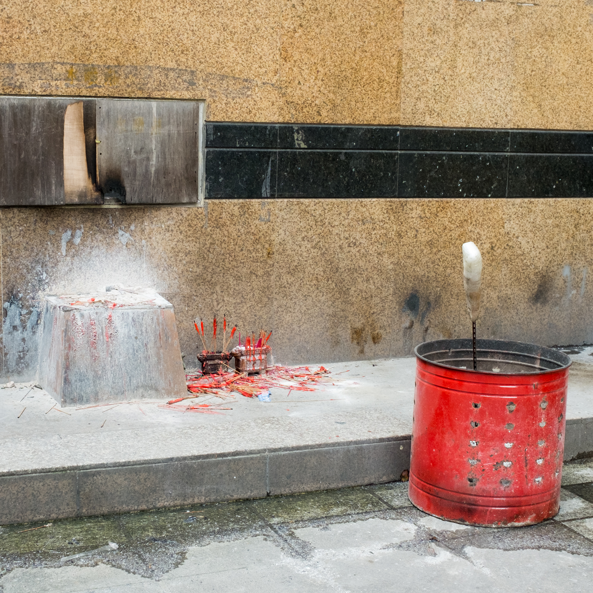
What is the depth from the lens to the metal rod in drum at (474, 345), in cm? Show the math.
Edge pixels: (474, 321), (474, 369)
Physical size across the view ≈ 27.3 cm
Apparent size = 369 - 321 = 48 px
Focal length ≈ 920 px
Distance from the camera = focal length * physical size / apparent size = 920 * 27.3 / 48 = 523.2 cm
